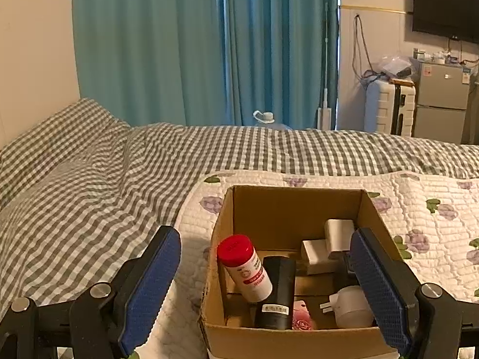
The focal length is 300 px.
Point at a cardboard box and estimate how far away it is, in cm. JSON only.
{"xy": [295, 343], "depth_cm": 18.9}
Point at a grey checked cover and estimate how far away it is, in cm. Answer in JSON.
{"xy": [48, 205], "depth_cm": 36.0}
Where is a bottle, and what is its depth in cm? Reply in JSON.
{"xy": [244, 268], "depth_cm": 27.1}
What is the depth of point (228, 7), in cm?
212.7
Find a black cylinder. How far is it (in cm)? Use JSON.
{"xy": [278, 292], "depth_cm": 29.9}
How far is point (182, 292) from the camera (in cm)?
32.1
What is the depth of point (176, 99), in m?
1.59
